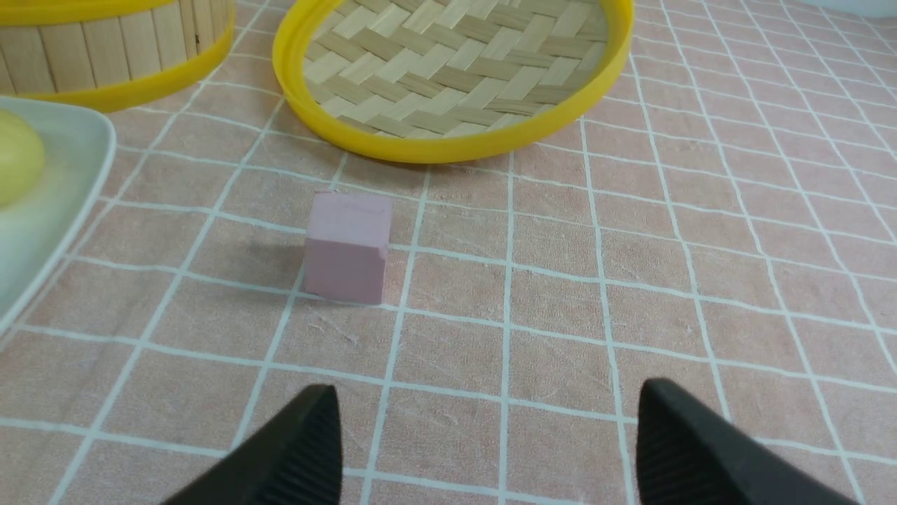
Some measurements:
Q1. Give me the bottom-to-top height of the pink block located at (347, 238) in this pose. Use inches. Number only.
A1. 1.4

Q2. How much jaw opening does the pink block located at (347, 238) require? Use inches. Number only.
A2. 1.3

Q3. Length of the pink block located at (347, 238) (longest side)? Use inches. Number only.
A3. 1.9

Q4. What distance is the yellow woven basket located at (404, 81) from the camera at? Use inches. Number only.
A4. 16.1

